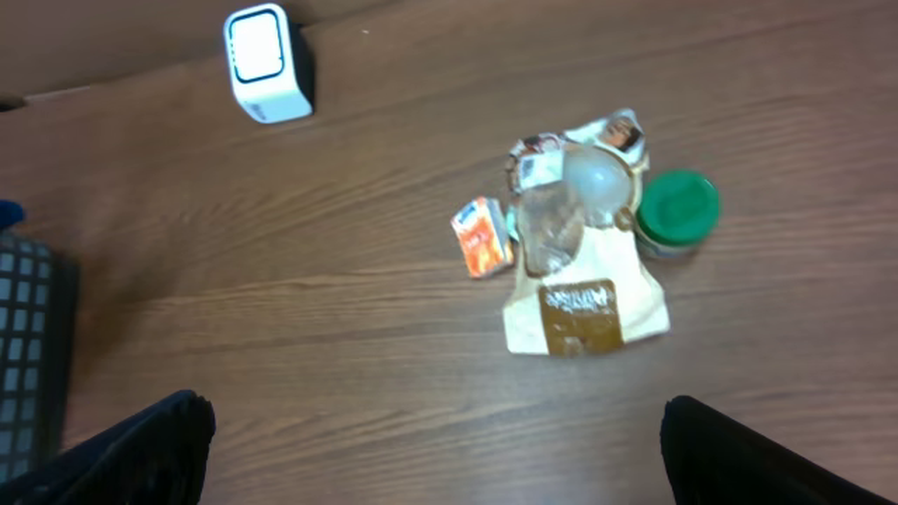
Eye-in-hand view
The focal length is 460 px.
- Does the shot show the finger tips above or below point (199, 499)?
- The finger tips appear above point (199, 499) in the shot.
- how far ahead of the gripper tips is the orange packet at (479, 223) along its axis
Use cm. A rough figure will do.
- Roughly 38 centimetres ahead of the tips.
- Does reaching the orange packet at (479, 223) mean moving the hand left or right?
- Should be right.
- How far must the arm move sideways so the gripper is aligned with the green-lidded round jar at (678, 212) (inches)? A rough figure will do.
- About 8 inches right.
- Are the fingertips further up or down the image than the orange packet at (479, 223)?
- The fingertips are further down in the image.
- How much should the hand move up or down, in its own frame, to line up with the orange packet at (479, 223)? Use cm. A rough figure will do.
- You'd move 10 centimetres down.
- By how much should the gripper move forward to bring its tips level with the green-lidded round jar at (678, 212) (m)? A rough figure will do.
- I'd say 0.30 metres.
